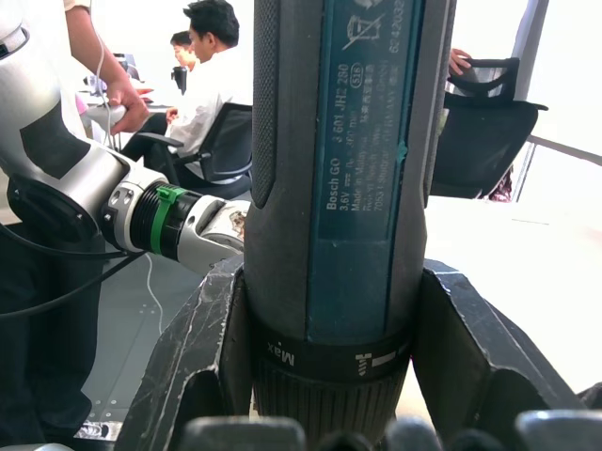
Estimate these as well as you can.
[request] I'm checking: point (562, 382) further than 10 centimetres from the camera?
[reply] Nope
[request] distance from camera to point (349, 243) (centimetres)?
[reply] 6.3 centimetres
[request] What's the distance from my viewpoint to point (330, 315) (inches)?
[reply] 2.6 inches
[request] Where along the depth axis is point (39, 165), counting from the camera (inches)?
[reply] 10.2 inches
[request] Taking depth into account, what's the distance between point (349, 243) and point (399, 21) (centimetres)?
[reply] 3.6 centimetres
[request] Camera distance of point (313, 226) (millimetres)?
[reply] 63 millimetres
